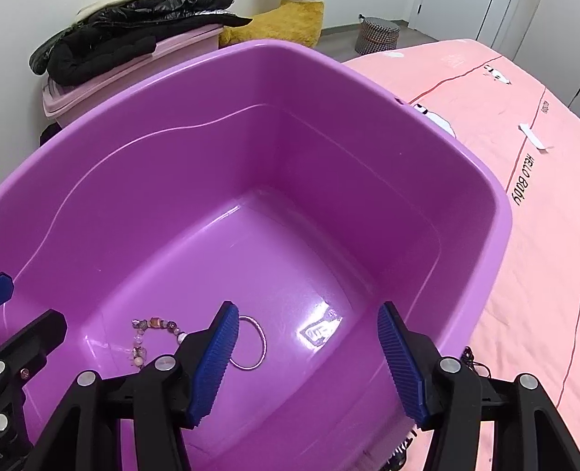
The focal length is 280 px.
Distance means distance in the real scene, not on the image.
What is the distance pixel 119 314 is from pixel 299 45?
1.052 ft

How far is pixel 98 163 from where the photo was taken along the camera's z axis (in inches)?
6.83

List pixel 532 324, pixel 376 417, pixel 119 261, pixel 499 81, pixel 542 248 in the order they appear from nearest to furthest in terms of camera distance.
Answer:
pixel 376 417 → pixel 119 261 → pixel 532 324 → pixel 542 248 → pixel 499 81

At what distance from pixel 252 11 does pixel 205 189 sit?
5.155 ft

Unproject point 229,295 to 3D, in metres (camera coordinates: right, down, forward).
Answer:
(-0.063, 0.061, 0.283)

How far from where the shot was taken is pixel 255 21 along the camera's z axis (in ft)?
3.422

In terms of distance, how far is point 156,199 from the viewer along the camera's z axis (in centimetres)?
24.4

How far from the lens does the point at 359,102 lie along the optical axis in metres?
0.194

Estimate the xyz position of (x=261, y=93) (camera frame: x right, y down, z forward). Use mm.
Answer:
(-28, -133, 241)

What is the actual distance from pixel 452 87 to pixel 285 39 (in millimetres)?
923

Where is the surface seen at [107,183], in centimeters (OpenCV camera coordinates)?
(-14.8, -4.2, 19.2)

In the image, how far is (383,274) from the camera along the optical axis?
10.97 inches

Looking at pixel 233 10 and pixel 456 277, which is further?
pixel 233 10

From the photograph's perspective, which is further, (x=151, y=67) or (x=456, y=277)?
(x=151, y=67)

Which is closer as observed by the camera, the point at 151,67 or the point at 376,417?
the point at 376,417

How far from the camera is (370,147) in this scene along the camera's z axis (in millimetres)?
211

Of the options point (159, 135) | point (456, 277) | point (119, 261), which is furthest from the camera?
point (119, 261)

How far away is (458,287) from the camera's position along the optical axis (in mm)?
121

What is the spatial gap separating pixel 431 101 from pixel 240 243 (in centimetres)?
47.7

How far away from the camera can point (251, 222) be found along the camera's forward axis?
32.7 centimetres

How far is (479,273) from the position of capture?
11.5cm

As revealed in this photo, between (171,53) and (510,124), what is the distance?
1008 millimetres

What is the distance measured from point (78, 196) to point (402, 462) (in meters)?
0.369
